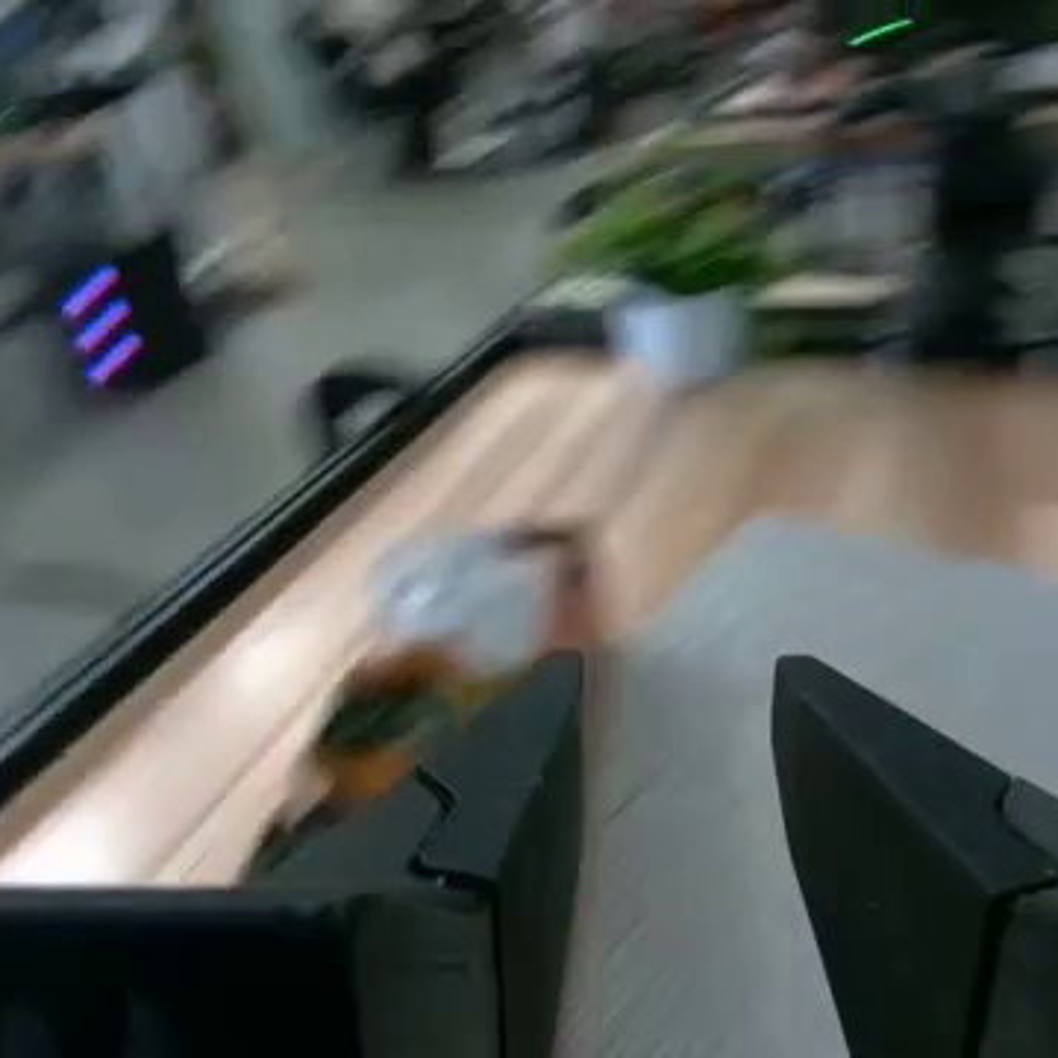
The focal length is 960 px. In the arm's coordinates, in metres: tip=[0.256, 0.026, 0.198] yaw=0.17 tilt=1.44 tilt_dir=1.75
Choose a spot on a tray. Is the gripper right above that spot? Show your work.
Tray: pixel (445, 636)
Where the gripper would land: below the image
Error right in the image ≈ -0.082 m
Error up in the image ≈ 0.215 m
Image right, in the arm's axes = (cos(yaw), sin(yaw)) = (cos(0.17), sin(0.17)) = (0.986, 0.169)
Image up, in the arm's axes = (-sin(yaw), cos(yaw)) = (-0.169, 0.986)
Move = error right · image right + error up · image up = -0.082 · (0.986, 0.169) + 0.215 · (-0.169, 0.986) = (-0.117, 0.198) m
New position = tip + move = (0.256, 0.026) + (-0.117, 0.198) = (0.139, 0.224) m
Distance to move = √((-0.117)² + 0.198²) = 0.230 m
Lined up (within 0.02 m)? 0.230 ≥ 0.02, so no
